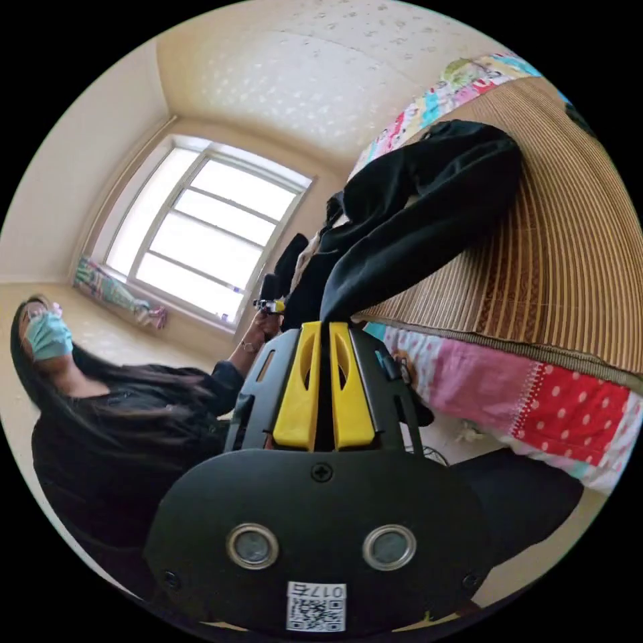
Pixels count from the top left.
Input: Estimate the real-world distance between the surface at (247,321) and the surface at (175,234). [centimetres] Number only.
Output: 117
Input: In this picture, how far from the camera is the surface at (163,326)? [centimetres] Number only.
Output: 137
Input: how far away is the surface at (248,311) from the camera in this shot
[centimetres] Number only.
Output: 160
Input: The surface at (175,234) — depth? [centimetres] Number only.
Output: 138
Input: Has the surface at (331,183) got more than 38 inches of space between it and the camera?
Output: Yes
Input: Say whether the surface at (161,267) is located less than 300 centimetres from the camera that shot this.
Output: Yes
